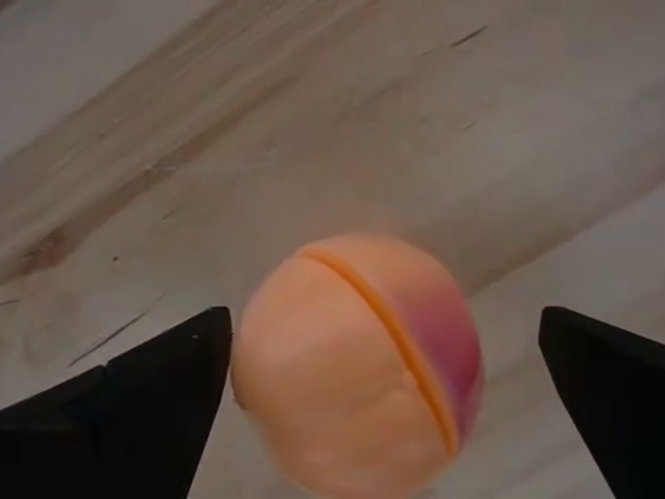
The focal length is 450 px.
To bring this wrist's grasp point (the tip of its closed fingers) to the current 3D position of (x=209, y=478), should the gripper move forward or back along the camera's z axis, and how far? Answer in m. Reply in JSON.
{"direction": "forward", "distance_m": 0.023}

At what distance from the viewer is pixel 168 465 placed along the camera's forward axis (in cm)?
7.8

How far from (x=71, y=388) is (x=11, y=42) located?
0.086 m

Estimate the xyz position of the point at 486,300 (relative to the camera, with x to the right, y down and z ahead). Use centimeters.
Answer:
(4.1, 1.3, 11.7)

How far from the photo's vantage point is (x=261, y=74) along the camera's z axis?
105mm

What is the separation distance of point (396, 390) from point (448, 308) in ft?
0.081

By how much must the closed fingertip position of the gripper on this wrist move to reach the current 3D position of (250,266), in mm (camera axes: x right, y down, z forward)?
(-35, -16, 7)

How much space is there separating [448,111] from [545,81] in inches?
0.93

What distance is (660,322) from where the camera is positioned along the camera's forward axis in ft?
0.383

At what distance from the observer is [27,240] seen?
0.116 m

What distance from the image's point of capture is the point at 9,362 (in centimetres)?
12.4

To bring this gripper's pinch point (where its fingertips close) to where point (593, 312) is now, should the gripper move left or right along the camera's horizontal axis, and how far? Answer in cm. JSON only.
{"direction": "right", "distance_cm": 5.6}

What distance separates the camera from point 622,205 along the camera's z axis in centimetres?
11.0

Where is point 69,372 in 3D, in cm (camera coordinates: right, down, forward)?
(-7.2, 3.4, 12.5)

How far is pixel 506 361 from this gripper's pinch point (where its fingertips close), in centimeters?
3.7

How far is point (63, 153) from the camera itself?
0.111 m

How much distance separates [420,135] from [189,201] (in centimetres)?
5.9

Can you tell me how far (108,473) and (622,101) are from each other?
5.02 inches

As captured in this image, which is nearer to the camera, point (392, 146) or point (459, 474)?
point (392, 146)

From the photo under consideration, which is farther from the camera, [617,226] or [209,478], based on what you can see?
[209,478]

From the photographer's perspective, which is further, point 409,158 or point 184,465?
point 409,158

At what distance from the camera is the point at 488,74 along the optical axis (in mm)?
104

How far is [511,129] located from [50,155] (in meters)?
0.112

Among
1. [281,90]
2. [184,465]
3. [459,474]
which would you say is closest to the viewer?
[184,465]

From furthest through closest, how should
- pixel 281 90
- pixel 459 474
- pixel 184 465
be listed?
1. pixel 459 474
2. pixel 281 90
3. pixel 184 465

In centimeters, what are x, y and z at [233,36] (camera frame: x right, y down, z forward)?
(-2.3, -4.9, 10.4)

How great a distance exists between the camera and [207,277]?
0.117 m
